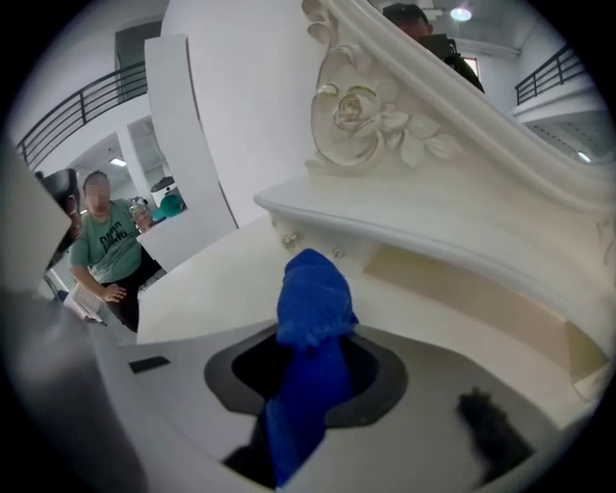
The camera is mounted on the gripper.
Query: What's the z-distance of the spot at pixel 341,148 from the camera?
Result: 196 millimetres
Query: Estimate how far from the lens the cloth at 310,299 is.
Result: 86 millimetres
Query: Estimate the distance from the camera to the tabletop at 213,290.
Result: 193 millimetres
Query: what is distance of the spot at pixel 346,266 to the camera
Result: 167 millimetres
Query: Can you tell how far the spot at pixel 184,301 is from the camera?
Result: 178 millimetres
